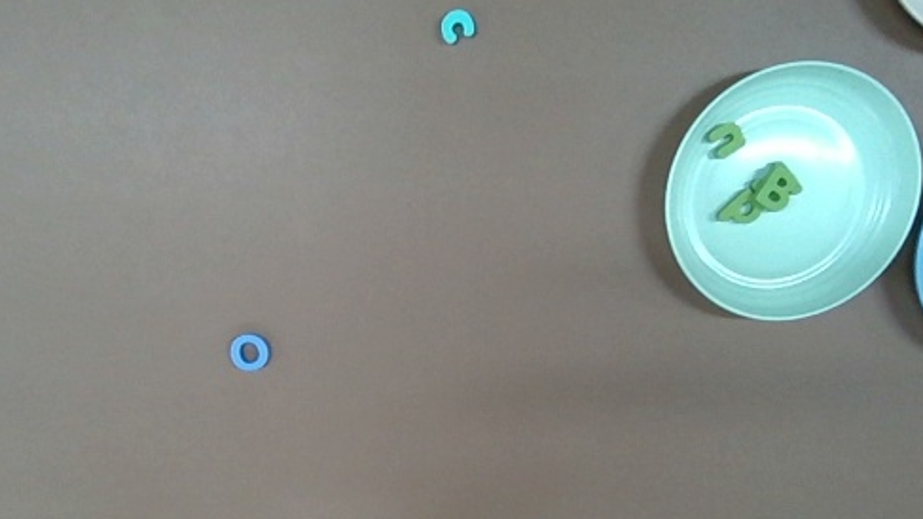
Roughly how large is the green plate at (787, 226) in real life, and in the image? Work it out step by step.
Real size ~ 19.4 cm
Opposite edges: (708, 106), (876, 273)
Size in pixels = sqrt((876 - 708)**2 + (273 - 106)**2) = 237 px
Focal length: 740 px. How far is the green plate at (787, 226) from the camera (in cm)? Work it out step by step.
Depth = focal length * real size / size in pixels = 740 * 19.4 / 237 = 60.6 cm
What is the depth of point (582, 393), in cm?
64.4
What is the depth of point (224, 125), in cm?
59.2
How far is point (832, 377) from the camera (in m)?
0.635
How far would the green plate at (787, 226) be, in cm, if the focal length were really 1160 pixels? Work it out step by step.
Depth = focal length * real size / size in pixels = 1160 * 19.4 / 237 = 95.0 cm
